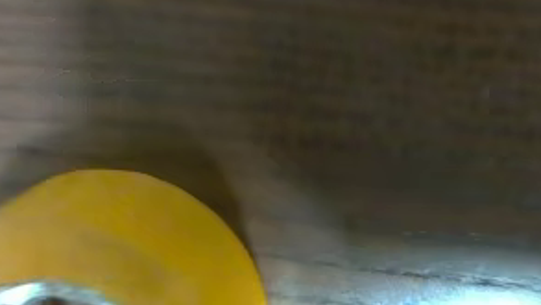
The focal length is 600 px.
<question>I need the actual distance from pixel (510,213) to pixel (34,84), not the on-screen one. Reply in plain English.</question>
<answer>Looks like 80 millimetres.</answer>
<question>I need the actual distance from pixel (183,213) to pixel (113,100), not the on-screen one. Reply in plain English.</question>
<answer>Looks like 22 millimetres.</answer>
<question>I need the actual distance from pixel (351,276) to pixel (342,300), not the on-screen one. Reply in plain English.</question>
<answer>Looks like 5 millimetres.</answer>
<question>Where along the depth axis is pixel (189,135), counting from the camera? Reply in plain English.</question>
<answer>Approximately 100 millimetres.</answer>
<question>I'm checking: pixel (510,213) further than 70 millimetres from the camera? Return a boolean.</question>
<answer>True</answer>
